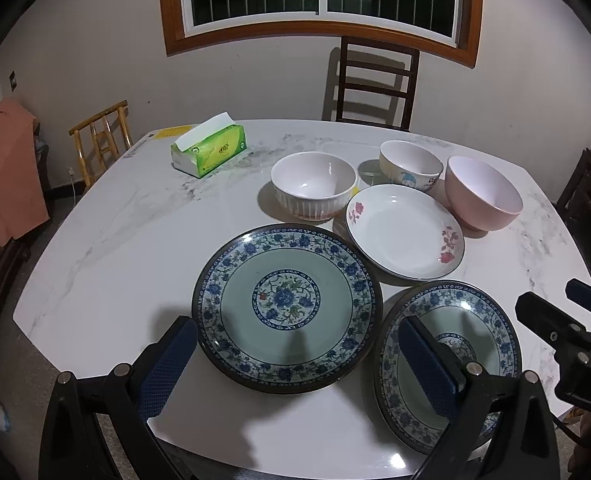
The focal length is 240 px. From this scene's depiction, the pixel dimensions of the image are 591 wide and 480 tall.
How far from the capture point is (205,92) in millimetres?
1010

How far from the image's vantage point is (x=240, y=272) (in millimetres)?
273

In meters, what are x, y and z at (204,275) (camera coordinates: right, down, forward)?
(-0.102, 0.039, 0.255)

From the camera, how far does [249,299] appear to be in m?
0.25

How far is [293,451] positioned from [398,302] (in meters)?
0.18

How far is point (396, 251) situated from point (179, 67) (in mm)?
1301

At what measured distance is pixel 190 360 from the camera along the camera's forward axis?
0.21 metres

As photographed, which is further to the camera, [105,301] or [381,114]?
[381,114]

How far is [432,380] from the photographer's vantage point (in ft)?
0.21

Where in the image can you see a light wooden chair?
(101, 138)

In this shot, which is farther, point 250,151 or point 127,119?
point 127,119

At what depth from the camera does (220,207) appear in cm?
36.4

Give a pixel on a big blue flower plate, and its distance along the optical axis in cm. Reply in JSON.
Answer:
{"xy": [285, 308], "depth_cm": 24.5}

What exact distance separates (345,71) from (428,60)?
1.468 feet

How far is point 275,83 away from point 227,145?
785 mm

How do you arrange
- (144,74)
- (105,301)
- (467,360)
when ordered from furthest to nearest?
(144,74)
(105,301)
(467,360)

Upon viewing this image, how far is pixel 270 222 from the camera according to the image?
33.9cm

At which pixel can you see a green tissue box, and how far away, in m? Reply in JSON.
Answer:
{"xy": [208, 150], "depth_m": 0.405}

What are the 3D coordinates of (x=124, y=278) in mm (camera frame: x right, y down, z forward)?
(-243, 52, 277)

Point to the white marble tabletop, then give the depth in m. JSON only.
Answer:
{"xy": [116, 237], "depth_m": 0.331}

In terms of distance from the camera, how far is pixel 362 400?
0.18m
